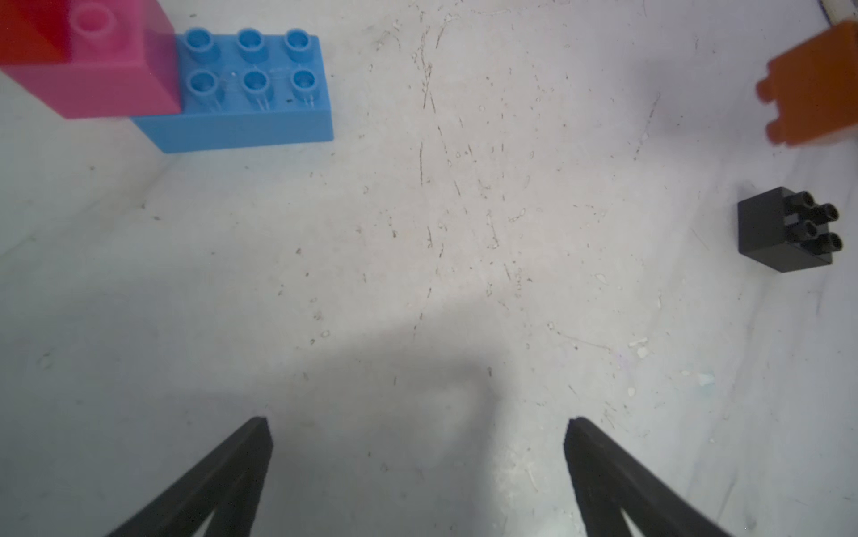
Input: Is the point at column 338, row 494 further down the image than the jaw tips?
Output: yes
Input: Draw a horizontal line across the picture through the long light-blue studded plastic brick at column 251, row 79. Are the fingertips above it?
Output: no
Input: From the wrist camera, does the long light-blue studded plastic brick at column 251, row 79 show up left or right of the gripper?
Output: left
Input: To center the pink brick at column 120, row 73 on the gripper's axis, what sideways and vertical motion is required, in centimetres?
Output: left 8.2 cm / up 9.5 cm
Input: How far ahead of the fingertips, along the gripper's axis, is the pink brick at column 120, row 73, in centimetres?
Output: 3.3 cm
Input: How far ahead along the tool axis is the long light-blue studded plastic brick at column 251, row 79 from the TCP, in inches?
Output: 2.3 in
